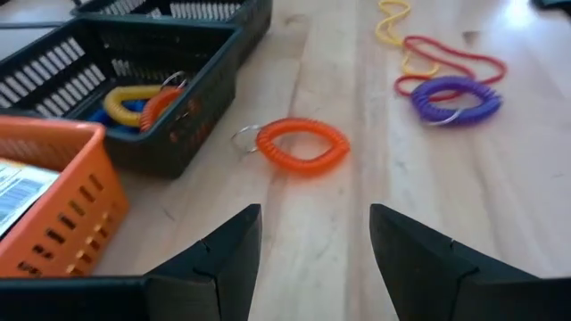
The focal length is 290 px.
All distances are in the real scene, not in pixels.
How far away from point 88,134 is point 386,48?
0.238m

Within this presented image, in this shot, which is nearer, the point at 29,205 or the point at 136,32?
the point at 29,205

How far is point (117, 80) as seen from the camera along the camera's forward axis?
26.1 centimetres

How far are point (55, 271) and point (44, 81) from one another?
16.5cm

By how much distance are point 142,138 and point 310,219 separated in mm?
98

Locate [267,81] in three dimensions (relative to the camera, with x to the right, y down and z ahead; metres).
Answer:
(-0.017, -0.069, 0.244)

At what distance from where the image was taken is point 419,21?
28.3 centimetres

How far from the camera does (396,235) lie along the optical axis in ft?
0.274

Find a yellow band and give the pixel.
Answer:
[392,21]

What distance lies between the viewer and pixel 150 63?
0.243m

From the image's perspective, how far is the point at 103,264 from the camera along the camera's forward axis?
6.06 inches

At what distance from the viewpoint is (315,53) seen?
264 millimetres

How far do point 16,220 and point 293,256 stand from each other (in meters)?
0.122

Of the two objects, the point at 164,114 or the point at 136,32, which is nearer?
the point at 164,114

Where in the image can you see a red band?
(451, 61)

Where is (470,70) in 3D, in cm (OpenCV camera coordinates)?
(14.4, -7.3, 22.6)

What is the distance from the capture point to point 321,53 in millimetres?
264

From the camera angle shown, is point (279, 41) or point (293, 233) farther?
point (279, 41)

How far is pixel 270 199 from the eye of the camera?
0.556ft
